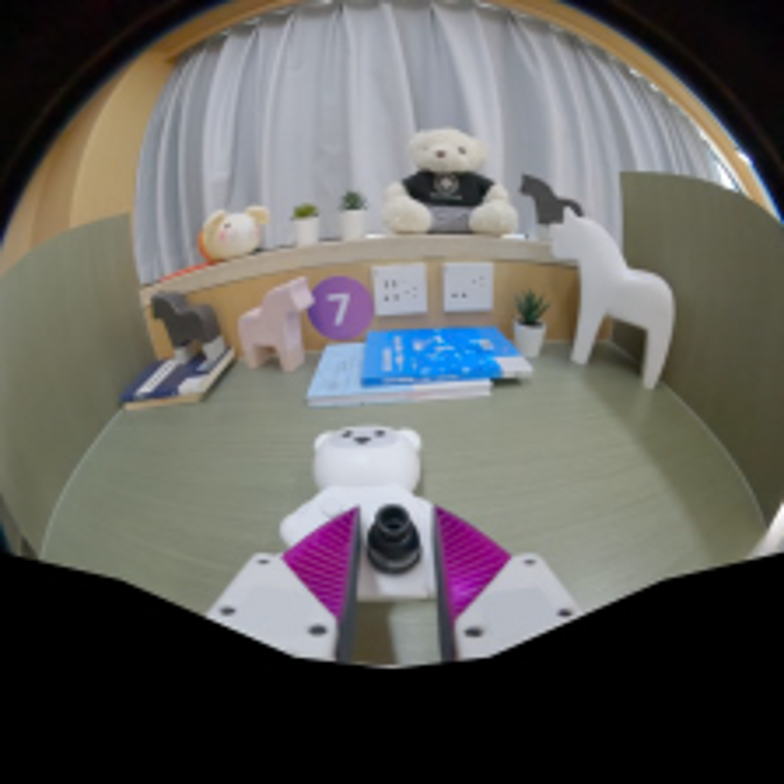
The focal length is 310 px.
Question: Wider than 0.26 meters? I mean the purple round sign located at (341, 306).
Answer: No.

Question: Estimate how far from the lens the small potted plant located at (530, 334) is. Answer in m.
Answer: 0.467 meters.

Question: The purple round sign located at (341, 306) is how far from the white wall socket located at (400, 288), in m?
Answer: 0.107 meters.

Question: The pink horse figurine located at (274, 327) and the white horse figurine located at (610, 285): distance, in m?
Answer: 0.539 meters.

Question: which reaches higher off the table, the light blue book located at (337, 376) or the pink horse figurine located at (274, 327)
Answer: The pink horse figurine.

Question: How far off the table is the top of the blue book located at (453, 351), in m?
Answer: 0.032 meters.

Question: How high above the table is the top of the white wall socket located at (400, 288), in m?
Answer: 0.143 meters.

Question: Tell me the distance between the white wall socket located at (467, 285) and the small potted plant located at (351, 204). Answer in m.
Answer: 0.272 meters.

